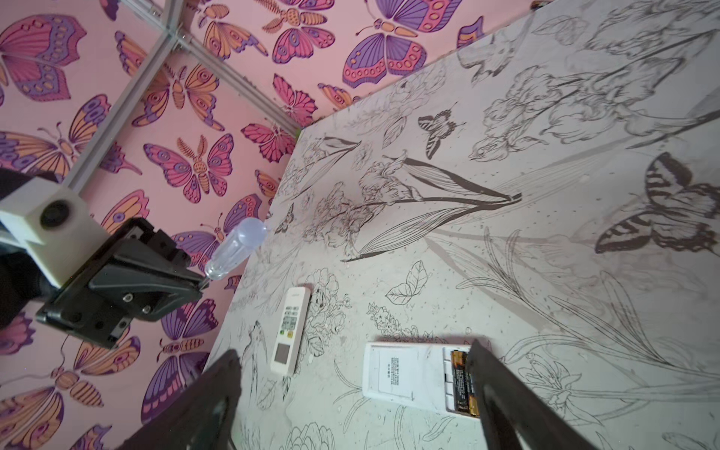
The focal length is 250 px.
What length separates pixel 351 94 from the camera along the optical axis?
2.196 feet

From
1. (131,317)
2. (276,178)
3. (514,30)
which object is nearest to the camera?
(131,317)

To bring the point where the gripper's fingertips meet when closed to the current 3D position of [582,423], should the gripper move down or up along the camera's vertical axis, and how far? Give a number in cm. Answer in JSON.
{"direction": "down", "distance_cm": 8.6}

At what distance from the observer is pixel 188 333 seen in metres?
0.677

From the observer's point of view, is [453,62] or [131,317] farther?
[453,62]

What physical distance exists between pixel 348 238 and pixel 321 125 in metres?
0.405

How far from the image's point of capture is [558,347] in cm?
20.5

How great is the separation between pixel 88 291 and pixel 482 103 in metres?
0.471

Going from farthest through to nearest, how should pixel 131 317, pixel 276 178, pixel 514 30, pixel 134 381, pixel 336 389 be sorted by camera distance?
pixel 276 178 > pixel 134 381 > pixel 514 30 > pixel 336 389 > pixel 131 317

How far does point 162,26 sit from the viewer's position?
2.040ft

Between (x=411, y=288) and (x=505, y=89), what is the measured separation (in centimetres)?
27.8

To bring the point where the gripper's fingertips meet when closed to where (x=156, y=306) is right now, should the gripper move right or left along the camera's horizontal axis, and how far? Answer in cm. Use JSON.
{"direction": "left", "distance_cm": 18.1}

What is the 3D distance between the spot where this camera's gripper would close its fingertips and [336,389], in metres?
0.295

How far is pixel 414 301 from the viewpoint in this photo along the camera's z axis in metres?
0.310

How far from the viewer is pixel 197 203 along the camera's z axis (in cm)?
69.0

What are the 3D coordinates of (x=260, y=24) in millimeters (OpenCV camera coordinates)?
(-210, -412, 573)

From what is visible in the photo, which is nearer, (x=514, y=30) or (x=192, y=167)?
(x=514, y=30)

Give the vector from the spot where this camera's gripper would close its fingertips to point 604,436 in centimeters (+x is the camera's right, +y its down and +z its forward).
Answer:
(17.2, 8.8, 7.8)

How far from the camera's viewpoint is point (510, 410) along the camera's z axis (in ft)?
0.232

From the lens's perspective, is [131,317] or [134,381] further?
[134,381]

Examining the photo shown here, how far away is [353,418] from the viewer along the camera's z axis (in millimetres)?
306

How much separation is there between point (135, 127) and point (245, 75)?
30.8cm

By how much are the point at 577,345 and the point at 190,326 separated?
2.625 ft

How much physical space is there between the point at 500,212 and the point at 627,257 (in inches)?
4.06

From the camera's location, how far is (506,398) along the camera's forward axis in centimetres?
7.2

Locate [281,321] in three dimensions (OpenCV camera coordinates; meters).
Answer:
(-0.129, 0.172, 0.453)

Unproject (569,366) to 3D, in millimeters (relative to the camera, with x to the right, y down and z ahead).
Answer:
(168, 107, 196)
